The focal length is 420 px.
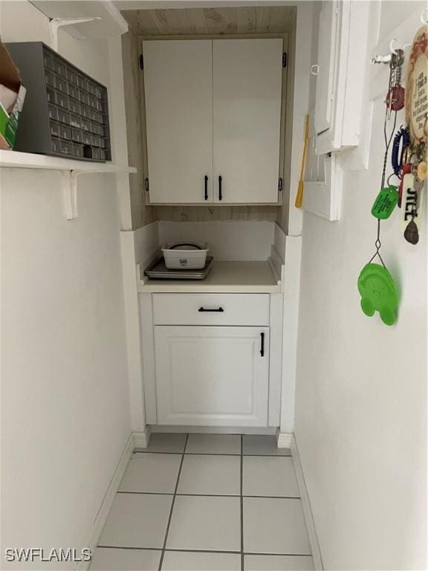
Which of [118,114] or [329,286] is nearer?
[329,286]

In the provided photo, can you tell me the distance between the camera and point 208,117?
2197mm

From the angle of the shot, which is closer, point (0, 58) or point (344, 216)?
point (0, 58)

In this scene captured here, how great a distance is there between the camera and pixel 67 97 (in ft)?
3.74

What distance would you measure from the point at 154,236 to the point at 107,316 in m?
0.84

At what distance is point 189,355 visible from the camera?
2.18 m

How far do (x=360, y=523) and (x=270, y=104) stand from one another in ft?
6.15

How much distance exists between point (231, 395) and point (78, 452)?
0.92 m

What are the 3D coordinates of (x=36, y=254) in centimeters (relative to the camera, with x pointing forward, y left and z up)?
(117, 49, 9)

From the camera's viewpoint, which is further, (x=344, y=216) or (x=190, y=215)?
(x=190, y=215)

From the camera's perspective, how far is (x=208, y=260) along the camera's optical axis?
2.46 meters

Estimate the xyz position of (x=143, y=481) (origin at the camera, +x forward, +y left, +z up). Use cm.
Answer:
(200, 33, -92)

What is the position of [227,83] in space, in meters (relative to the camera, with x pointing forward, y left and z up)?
(2.15, -0.07, 1.02)

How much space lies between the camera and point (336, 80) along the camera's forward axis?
44.0 inches

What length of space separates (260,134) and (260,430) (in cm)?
158

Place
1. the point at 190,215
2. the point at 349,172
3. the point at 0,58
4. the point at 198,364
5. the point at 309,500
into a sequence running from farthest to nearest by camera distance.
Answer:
the point at 190,215 > the point at 198,364 > the point at 309,500 > the point at 349,172 > the point at 0,58

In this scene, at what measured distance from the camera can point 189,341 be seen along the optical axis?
2.16 metres

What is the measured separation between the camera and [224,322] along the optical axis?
213 centimetres

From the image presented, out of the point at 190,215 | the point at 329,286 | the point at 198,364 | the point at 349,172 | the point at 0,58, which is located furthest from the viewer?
the point at 190,215

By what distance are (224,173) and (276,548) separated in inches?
68.2

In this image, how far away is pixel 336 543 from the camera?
1.29 meters

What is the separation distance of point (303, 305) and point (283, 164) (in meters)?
0.78

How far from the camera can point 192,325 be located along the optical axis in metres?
2.15
